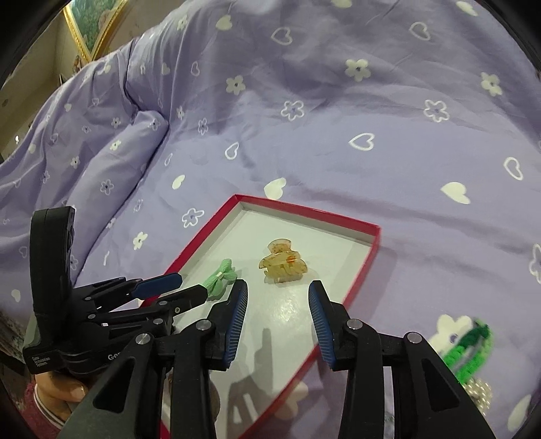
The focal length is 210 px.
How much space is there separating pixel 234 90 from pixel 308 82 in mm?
158

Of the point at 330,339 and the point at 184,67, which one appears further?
the point at 184,67

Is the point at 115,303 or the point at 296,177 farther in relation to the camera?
the point at 296,177

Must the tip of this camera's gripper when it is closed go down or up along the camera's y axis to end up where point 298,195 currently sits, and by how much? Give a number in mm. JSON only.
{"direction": "up", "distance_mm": 84}

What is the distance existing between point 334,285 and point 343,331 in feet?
0.36

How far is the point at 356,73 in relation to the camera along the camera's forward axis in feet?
0.81

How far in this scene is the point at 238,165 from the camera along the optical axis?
355 millimetres

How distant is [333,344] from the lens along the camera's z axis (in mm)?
70

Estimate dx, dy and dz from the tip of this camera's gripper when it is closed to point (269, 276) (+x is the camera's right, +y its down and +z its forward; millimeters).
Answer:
(-7, 10, 79)

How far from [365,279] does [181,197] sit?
1.160ft

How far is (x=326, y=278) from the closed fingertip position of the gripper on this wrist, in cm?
7.8

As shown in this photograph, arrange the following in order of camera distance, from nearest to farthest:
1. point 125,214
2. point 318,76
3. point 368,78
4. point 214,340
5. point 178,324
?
1. point 214,340
2. point 178,324
3. point 368,78
4. point 318,76
5. point 125,214

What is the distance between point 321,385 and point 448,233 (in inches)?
7.03

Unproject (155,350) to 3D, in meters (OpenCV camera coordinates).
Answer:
(-0.048, 0.048, 0.063)

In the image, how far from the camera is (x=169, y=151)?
514 millimetres

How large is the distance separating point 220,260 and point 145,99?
0.68 metres

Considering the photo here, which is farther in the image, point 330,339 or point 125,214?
point 125,214

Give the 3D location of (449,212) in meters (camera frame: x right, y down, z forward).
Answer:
(0.179, -0.019, 0.157)

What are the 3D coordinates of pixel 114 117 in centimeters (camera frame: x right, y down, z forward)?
(-63.9, -45.3, 54.7)

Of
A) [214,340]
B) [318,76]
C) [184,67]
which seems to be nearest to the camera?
[214,340]

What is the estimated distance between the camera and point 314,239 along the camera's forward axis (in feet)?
0.73

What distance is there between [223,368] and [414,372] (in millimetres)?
71

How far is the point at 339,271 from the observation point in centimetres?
18.8

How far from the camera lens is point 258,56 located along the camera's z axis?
0.28 m

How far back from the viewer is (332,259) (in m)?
0.20

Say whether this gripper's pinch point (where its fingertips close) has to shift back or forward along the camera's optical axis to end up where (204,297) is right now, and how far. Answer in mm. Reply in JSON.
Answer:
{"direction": "forward", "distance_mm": 46}

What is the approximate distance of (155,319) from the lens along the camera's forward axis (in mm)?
114
